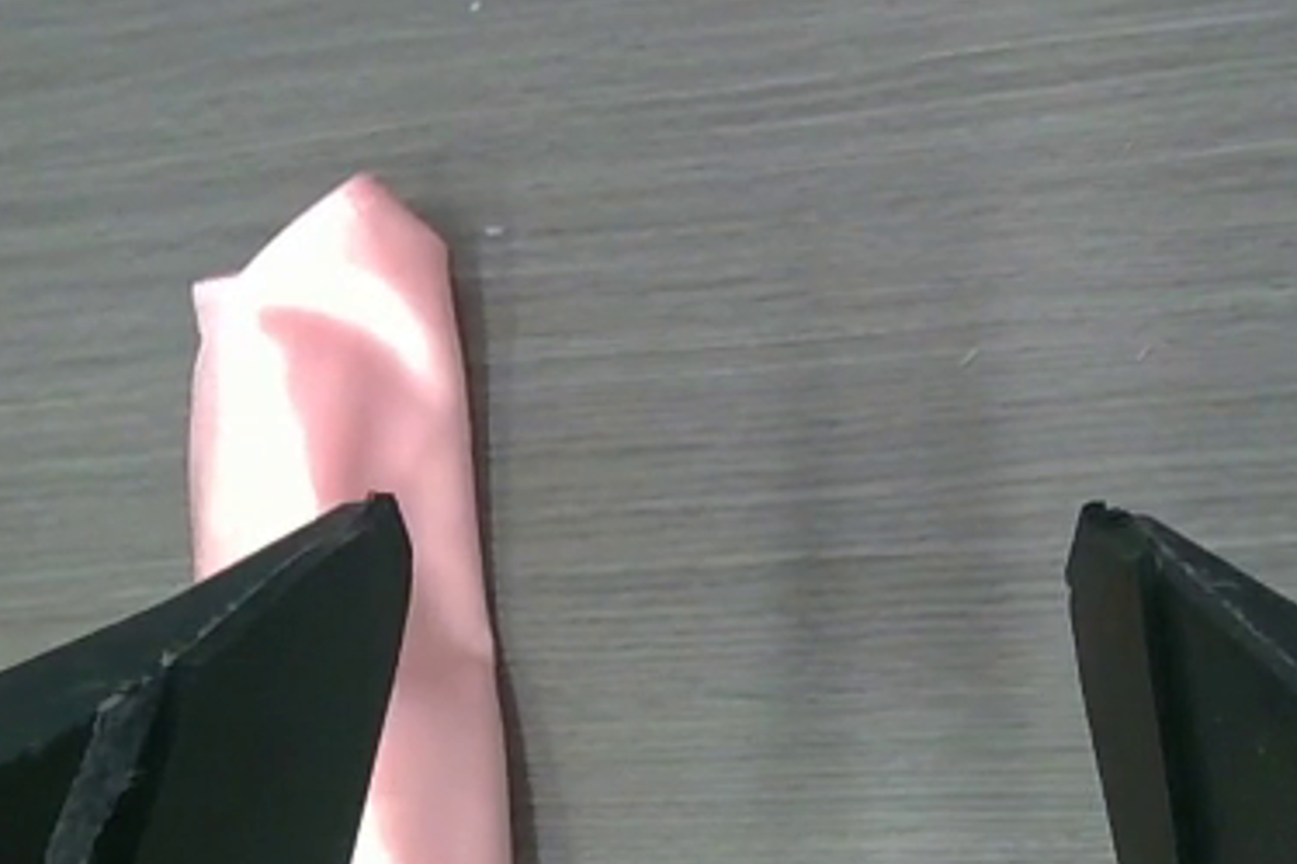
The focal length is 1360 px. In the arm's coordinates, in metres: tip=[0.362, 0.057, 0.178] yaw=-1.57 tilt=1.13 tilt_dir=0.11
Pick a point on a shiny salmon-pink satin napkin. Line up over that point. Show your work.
Shiny salmon-pink satin napkin: pixel (331, 379)
Going straight down, the gripper lands at: (913, 638)
Offset right in the image ≈ -0.130 m
Offset up in the image ≈ 0.058 m
Image right, in the arm's axes = (cos(yaw), sin(yaw)) = (cos(-1.57), sin(-1.57)) = (0.001, -1.000)
Image up, in the arm's axes = (-sin(yaw), cos(yaw)) = (1.000, 0.001)
Move = offset right · image right + offset up · image up = -0.130 · (0.001, -1.000) + 0.058 · (1.000, 0.001) = (0.058, 0.130) m
Goal = tip + move = (0.362, 0.057) + (0.058, 0.130) = (0.420, 0.187) m
Length of the move = √(0.058² + 0.130²) = 0.142 m
Lined up before moving (within 0.02 m)? 0.142 ≥ 0.02, so no
